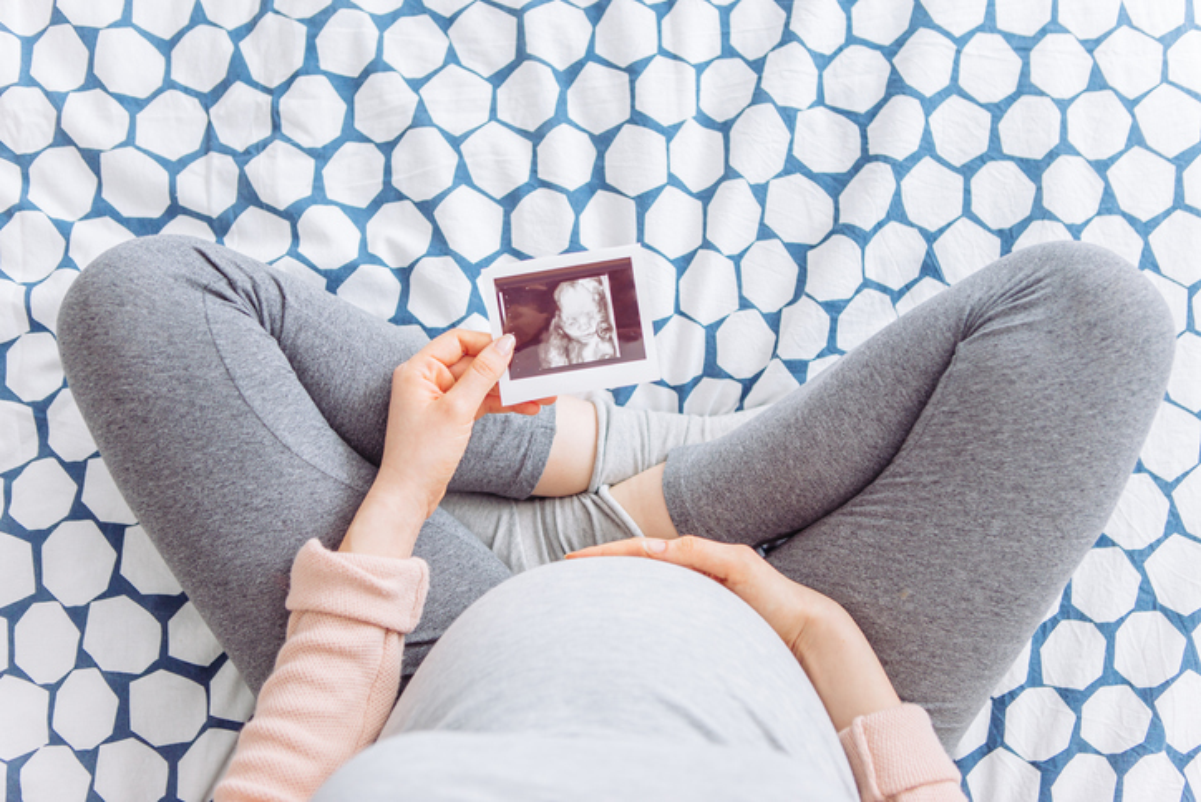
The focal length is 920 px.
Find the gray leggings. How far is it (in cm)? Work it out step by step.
Pixel: (830, 470)
Edges: (83, 412), (1128, 470)
Apparent size = √((1128 − 83)² + (470 − 412)²) = 1047 px
True size ≈ 78.0 cm
Distance = focal length × true size / apparent size = 920 × 78.0 / 1047 = 68.5 cm
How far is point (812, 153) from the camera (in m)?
0.927
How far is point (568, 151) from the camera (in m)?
0.928
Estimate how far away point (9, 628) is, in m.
0.842
